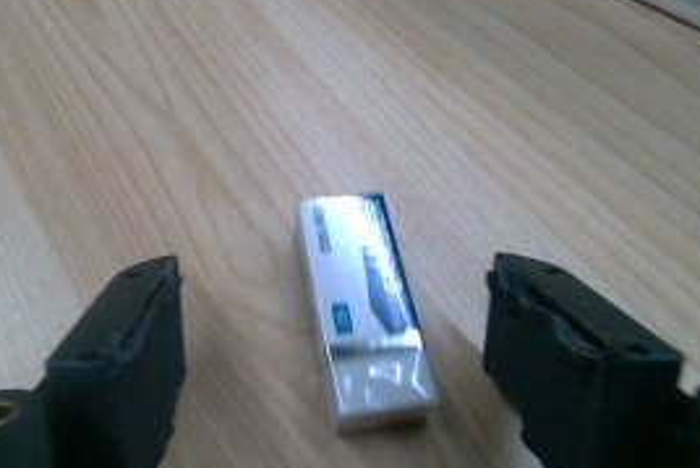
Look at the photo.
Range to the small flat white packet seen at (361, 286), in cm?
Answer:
Its depth is about 10.2 cm.
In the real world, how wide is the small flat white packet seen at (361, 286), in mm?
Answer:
17 mm, roughly.
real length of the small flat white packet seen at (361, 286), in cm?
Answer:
4.2 cm.
